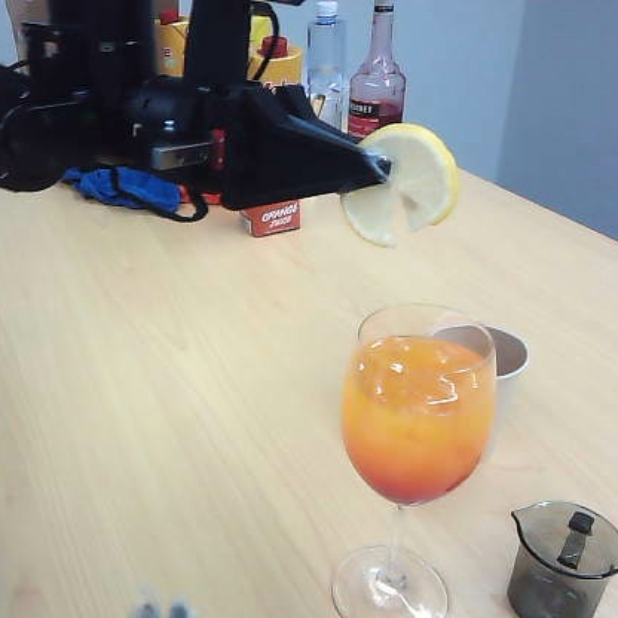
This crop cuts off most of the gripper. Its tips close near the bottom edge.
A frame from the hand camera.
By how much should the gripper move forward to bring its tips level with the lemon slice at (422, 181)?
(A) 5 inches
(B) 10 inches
(B) 10 inches
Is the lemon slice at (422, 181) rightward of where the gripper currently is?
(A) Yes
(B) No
(A) Yes
